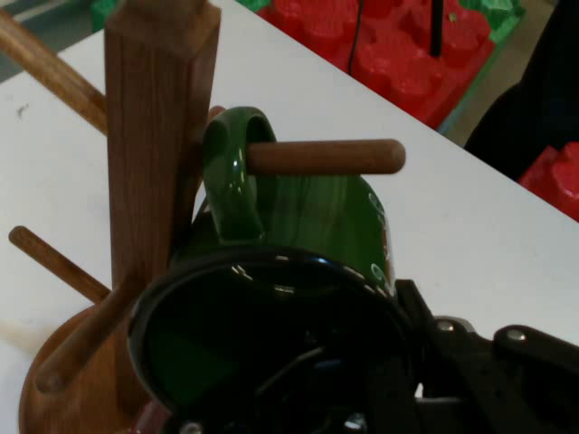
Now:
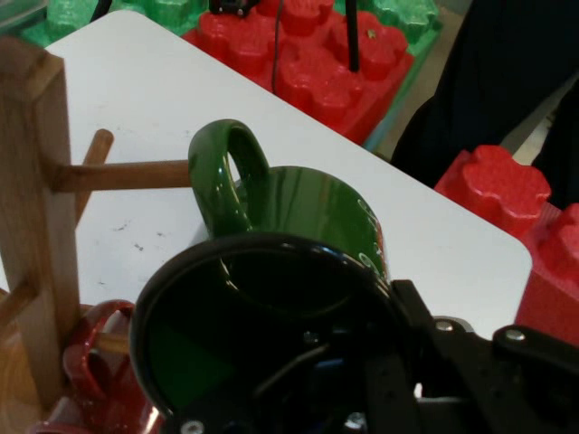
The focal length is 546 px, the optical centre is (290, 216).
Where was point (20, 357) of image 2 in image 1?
hidden
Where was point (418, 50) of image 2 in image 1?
[499, 36]
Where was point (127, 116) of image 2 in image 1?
hidden
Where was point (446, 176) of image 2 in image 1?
[531, 172]
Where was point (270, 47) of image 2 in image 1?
[346, 28]
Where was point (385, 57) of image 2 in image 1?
[467, 42]
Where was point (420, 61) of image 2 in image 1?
[499, 49]
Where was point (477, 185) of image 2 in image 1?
[567, 186]
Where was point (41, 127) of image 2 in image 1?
[194, 92]
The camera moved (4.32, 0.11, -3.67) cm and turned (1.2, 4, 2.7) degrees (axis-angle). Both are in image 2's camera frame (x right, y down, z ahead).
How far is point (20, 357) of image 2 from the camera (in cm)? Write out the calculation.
Match in image 1: hidden, so can't triangulate
Depth by eye ≈ 41.6 cm
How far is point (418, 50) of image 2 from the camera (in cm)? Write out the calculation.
Match in image 1: (499, 36)
Lens distortion: small
Without the rotation = (499, 36) rotated by (-1.2, -4, -2.7) degrees = (447, 44)
Parallax in x = 447 − 418 = 29 px
Pixels from centre = 447 − 290 = 157 px
Depth = (focal length × move right − pixels from centre × move ahead) ÷ parallax = (546 × 4.32 − 157 × (-3.67)) ÷ 29 = (2358.72 − (-576.19)) ÷ 29 = 2934.91 ÷ 29 = 101.2 cm
